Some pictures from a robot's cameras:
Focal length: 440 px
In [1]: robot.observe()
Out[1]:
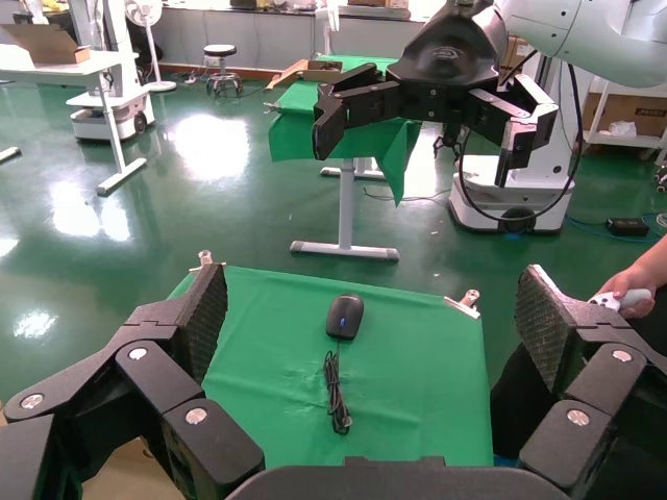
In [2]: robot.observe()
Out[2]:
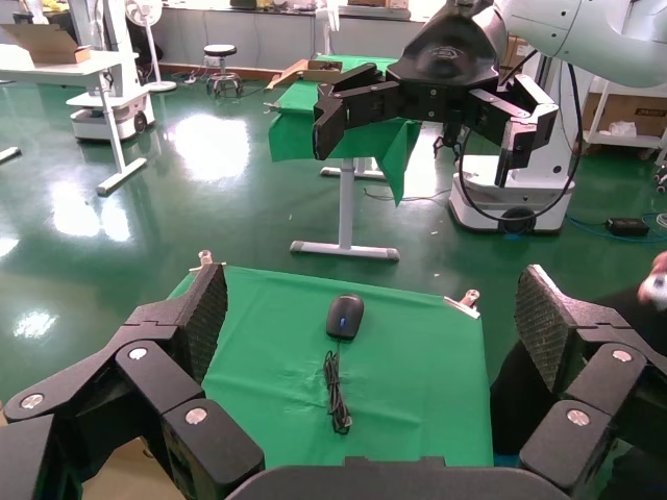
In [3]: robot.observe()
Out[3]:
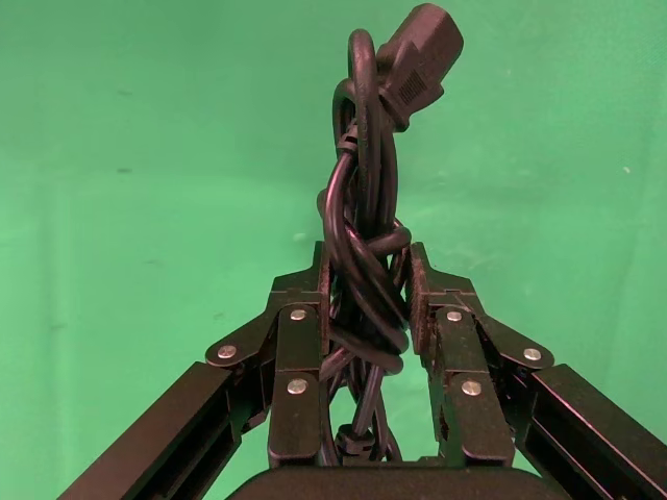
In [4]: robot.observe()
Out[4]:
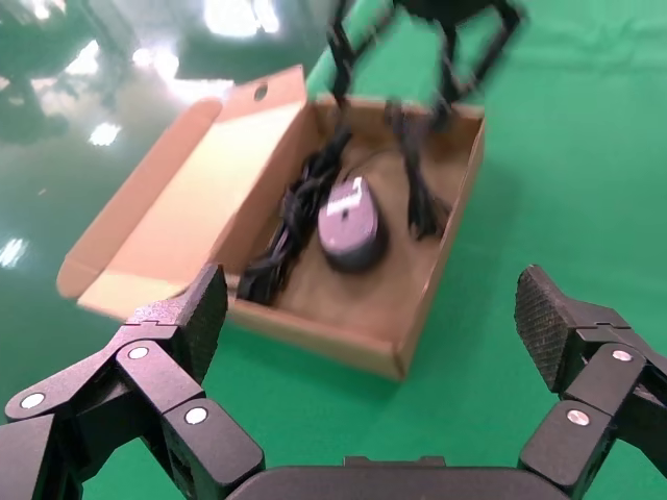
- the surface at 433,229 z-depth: 0.37 m
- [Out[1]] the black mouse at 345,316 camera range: 0.81 m
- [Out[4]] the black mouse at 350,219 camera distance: 0.37 m
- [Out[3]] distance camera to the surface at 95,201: 0.24 m
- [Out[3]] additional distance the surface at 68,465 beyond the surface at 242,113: 0.07 m
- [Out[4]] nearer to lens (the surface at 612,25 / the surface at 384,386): the surface at 384,386
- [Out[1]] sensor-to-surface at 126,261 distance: 2.01 m
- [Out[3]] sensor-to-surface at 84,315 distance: 0.27 m
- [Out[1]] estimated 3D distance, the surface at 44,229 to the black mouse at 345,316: 2.02 m
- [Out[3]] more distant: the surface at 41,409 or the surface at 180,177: the surface at 41,409
